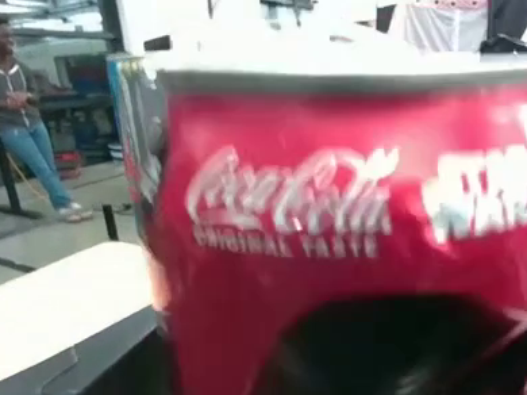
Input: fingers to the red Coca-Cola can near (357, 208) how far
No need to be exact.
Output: 6 cm.
